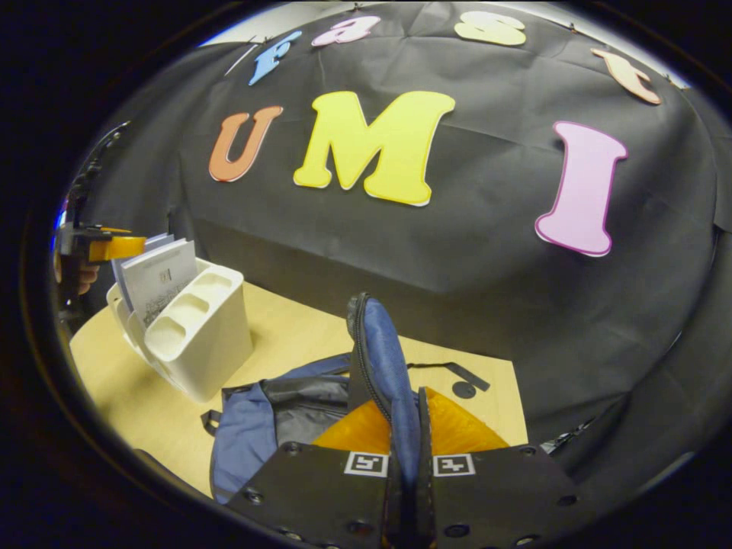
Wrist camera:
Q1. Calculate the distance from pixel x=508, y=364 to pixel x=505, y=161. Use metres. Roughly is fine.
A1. Just about 0.58 metres.

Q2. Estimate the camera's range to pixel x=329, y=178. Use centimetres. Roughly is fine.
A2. 54 centimetres or so.

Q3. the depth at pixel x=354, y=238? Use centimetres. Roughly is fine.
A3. Roughly 55 centimetres.

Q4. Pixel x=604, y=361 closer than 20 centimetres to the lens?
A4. no

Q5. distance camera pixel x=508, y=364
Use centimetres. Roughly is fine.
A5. Its depth is about 54 centimetres.

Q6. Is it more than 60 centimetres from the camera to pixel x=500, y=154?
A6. no

